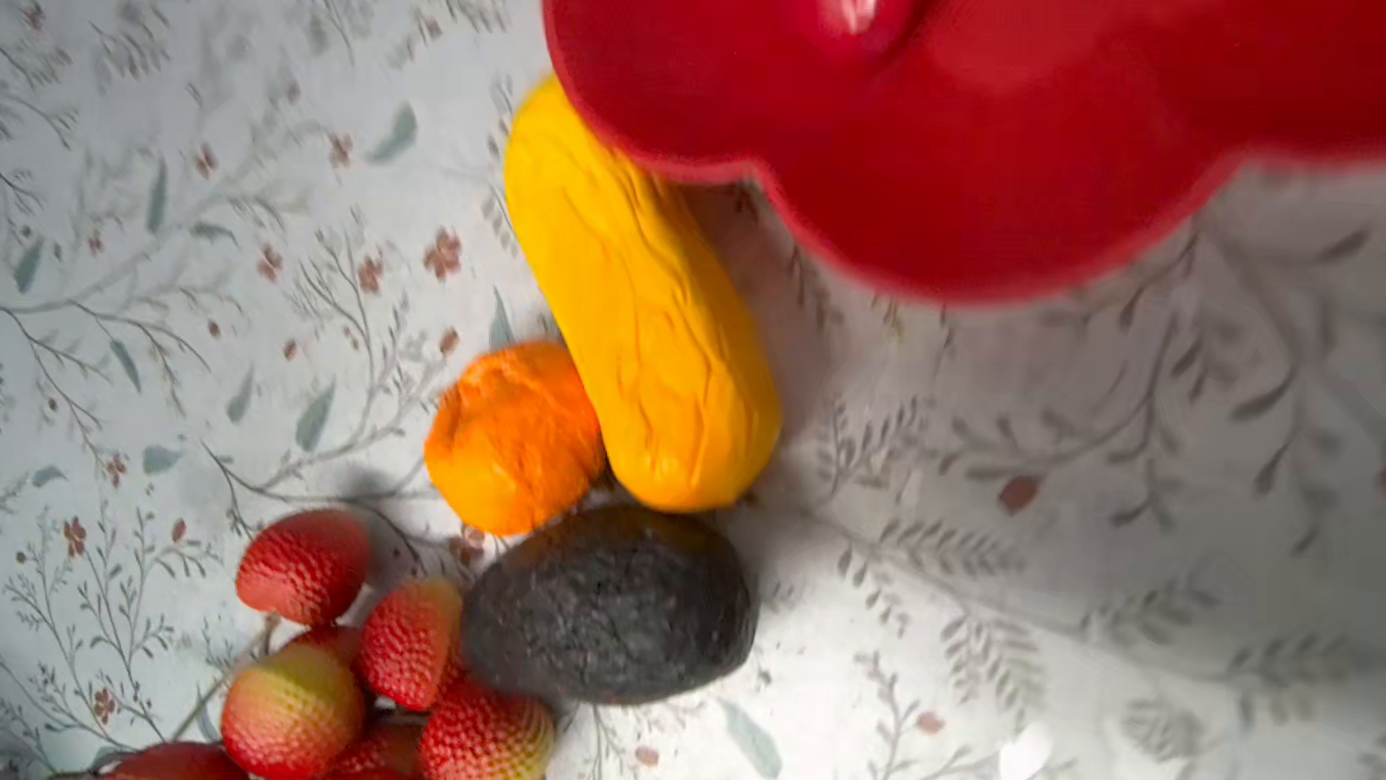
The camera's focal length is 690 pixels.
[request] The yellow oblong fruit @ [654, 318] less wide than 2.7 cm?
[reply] Nope
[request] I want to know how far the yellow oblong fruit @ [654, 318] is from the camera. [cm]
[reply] Roughly 16.4 cm from the viewpoint.
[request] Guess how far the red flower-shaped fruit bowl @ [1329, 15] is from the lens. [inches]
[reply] The camera is 5.4 in from the red flower-shaped fruit bowl @ [1329, 15].
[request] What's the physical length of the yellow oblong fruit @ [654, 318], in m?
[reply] 0.110 m or so.
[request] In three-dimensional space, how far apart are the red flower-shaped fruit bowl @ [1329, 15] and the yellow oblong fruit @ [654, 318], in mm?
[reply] Somewhere around 149 mm.
